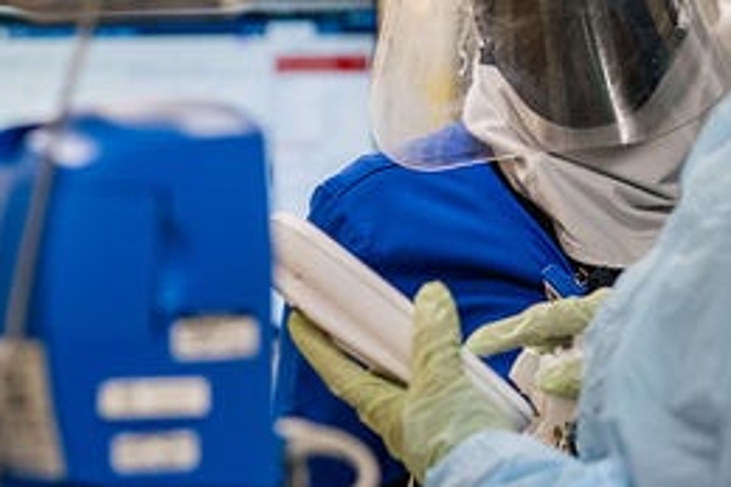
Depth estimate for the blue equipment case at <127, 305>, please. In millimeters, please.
Around 1783 mm.
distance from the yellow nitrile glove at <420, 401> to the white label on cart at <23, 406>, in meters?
I'd say 0.523 m.
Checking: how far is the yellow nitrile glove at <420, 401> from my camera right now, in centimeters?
224.6 cm.
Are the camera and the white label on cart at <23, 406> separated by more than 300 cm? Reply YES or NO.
NO
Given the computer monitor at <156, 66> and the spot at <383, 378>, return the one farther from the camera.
The computer monitor at <156, 66>.
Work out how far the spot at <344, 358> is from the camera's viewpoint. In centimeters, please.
Roughly 234.5 cm.
